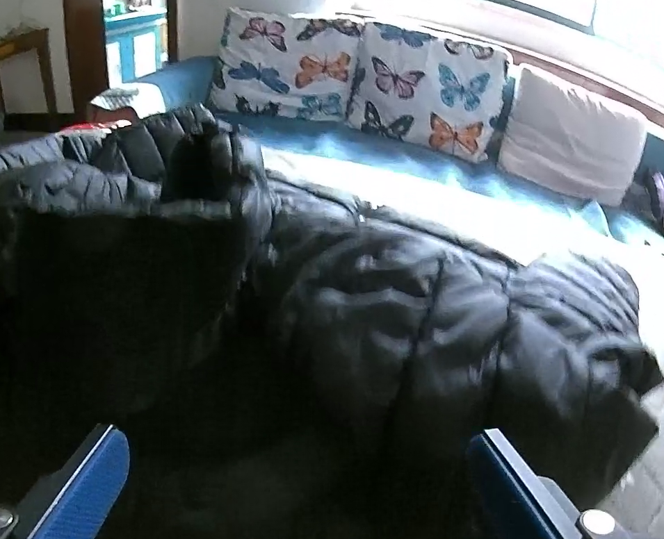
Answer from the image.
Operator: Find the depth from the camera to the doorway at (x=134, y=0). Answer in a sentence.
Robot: It's 2.94 metres away.
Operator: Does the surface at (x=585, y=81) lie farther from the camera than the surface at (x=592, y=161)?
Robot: Yes.
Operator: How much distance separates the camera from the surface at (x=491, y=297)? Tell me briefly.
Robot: Depth: 0.18 metres.
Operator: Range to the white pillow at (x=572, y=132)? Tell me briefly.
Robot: Maybe 1.47 metres.
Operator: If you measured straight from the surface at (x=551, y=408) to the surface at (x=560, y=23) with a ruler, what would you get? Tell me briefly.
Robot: approx 2.69 metres
